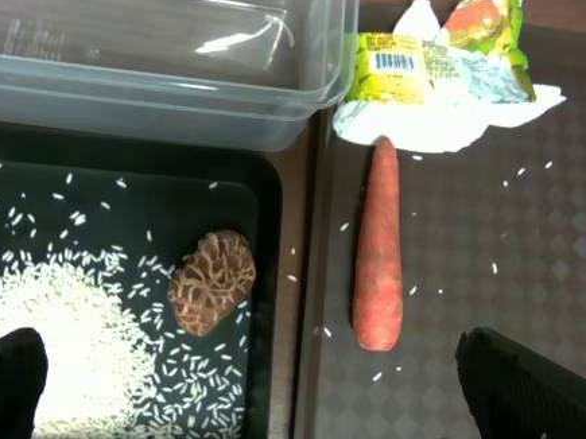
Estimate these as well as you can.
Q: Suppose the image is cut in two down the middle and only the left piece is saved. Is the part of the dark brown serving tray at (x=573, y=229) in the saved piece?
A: no
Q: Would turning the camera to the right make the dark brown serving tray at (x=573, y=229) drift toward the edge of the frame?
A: no
